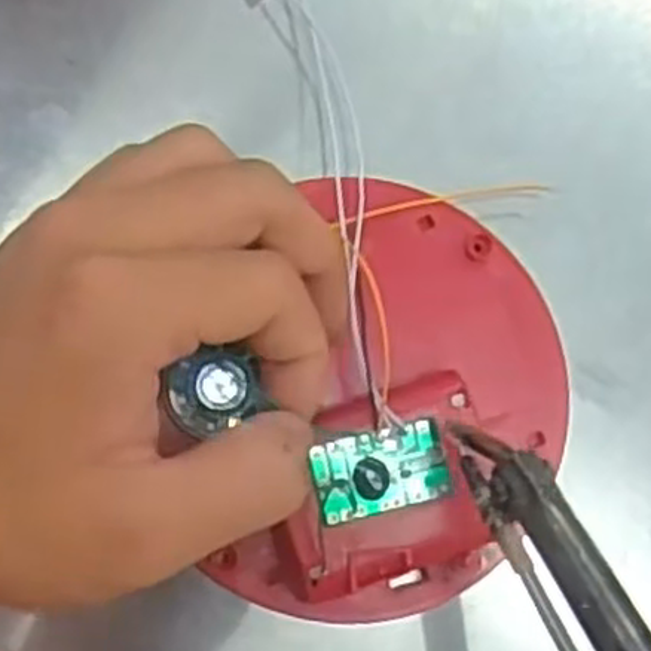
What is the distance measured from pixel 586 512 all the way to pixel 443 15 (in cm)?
15.4

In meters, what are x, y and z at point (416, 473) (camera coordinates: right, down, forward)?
(0.024, 0.039, 0.280)

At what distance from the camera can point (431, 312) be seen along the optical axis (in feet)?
1.005

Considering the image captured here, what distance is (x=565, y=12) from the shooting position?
332mm

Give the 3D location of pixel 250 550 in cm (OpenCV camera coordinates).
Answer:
(-2.0, 6.1, 28.5)

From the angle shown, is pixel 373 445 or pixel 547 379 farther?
pixel 547 379

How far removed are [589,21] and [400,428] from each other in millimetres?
144

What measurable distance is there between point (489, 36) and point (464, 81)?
0.016m

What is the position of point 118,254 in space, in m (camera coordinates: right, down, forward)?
(-0.043, -0.015, 0.220)

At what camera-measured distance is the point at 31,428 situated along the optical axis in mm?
216

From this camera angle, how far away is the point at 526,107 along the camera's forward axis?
32.5cm

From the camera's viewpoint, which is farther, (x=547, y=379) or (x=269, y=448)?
(x=547, y=379)

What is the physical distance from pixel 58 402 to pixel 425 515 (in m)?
0.109

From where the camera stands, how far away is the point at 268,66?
32.0 centimetres

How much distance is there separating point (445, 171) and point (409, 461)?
9.1 cm

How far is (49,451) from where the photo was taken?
21.7 centimetres

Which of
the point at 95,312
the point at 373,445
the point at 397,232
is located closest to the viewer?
the point at 95,312

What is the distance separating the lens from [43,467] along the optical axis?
217mm

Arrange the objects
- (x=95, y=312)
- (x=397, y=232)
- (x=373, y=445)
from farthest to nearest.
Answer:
(x=397, y=232) > (x=373, y=445) > (x=95, y=312)

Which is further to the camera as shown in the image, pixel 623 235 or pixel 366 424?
pixel 623 235

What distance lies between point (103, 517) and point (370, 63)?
168 millimetres

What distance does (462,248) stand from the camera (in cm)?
30.9

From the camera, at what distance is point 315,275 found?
27.3 centimetres
